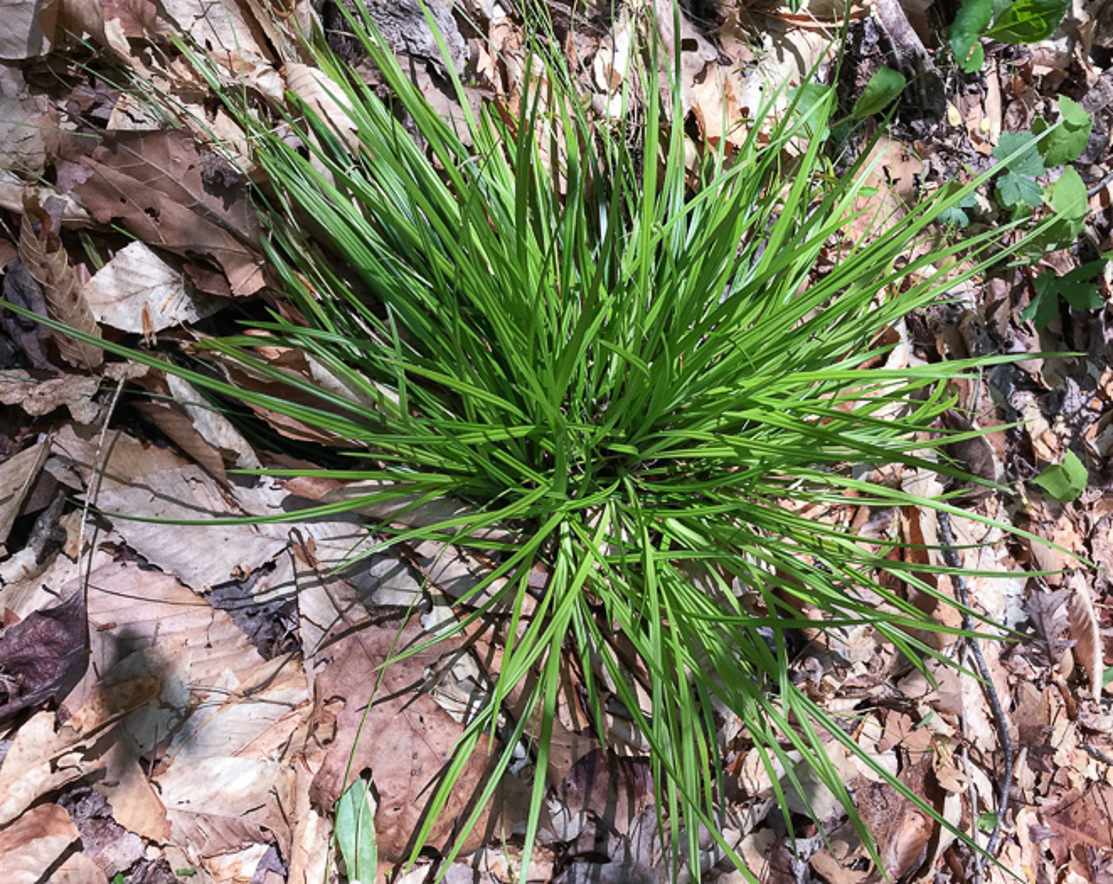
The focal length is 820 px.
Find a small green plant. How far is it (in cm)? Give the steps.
Position in the image: (1029, 174)
Edge pixels: (1022, 250), (1076, 105)
Apparent span = √((1076 − 1022)² + (250 − 105)²) = 155 px
Actual span ≈ 8.8 cm
Distance from the camera = focal length × actual span / apparent span = 820 × 8.8 / 155 = 46.6 cm
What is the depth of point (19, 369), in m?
0.30
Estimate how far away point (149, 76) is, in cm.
33.3
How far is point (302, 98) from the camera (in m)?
0.34
